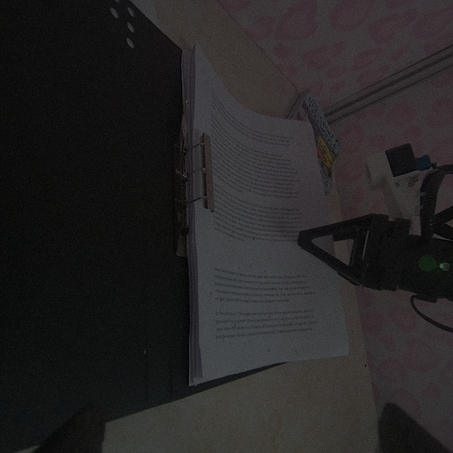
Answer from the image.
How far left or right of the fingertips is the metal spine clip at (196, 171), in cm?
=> left by 3.5 cm
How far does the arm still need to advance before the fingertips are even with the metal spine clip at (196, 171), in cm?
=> 19.7 cm
